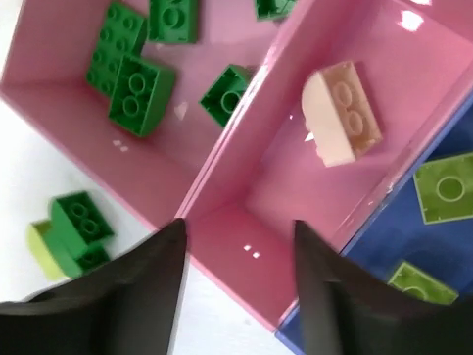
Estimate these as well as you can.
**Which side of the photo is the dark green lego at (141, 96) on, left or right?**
left

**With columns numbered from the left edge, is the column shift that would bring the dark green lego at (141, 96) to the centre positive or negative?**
positive

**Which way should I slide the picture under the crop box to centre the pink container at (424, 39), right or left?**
left

